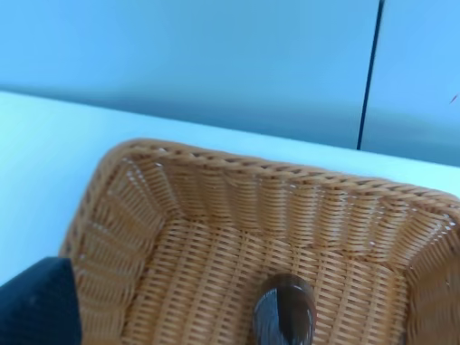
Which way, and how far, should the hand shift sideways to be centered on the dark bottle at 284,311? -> 0.6 centimeters left
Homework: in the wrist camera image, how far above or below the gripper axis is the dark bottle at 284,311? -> 17.0 centimeters down
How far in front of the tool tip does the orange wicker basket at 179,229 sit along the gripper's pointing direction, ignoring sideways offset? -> 32.4 centimeters
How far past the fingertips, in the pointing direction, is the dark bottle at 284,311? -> 21.5 centimeters
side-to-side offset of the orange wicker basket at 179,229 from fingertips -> 9.9 centimeters left
